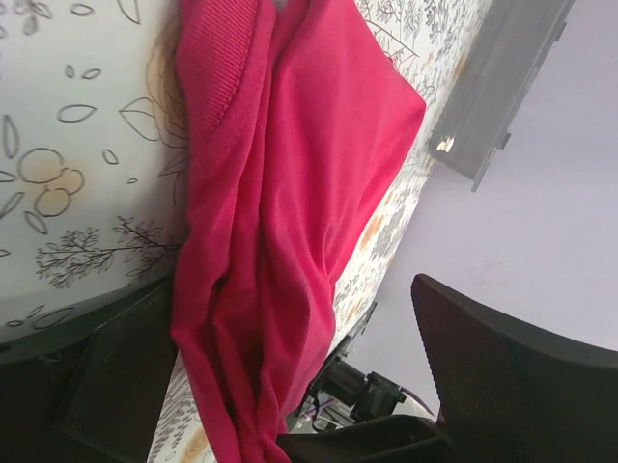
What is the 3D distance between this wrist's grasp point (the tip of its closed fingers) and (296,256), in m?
0.01

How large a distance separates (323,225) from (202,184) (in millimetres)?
72

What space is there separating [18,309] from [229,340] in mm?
69

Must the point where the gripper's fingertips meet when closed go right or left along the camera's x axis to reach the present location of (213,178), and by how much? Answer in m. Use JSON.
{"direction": "left", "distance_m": 0.026}

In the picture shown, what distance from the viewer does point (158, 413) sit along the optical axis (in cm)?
12.2

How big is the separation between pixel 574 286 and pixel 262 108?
0.84 m

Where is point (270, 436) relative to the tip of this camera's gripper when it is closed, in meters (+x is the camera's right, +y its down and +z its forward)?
(-0.011, 0.064, 0.003)

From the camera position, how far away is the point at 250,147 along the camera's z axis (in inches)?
4.64

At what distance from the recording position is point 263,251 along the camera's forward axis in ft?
0.46

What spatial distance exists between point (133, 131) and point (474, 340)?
0.10 meters

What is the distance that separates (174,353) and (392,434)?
115 millimetres

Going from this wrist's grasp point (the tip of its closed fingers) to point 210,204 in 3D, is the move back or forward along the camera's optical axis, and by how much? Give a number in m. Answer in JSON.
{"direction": "back", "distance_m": 0.031}

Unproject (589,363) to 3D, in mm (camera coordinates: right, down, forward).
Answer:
(49, 22, 63)

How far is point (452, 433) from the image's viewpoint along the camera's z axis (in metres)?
0.11

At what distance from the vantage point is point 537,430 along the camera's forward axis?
0.228 ft

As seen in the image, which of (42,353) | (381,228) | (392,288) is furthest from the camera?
(392,288)

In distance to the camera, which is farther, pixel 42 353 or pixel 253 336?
pixel 253 336

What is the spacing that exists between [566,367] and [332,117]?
11.1cm

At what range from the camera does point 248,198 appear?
128 millimetres

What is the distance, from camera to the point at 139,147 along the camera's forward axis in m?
0.10

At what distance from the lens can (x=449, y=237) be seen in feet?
2.67

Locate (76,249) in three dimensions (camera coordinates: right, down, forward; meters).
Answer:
(-0.061, 0.004, 0.102)

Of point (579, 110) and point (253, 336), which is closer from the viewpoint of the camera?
point (253, 336)

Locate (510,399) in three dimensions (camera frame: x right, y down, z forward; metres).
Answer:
(0.044, 0.035, 0.078)

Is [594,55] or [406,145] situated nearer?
[406,145]

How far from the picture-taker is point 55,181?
0.09 meters

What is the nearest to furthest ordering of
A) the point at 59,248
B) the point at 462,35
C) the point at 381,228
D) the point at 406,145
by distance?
the point at 59,248
the point at 406,145
the point at 462,35
the point at 381,228
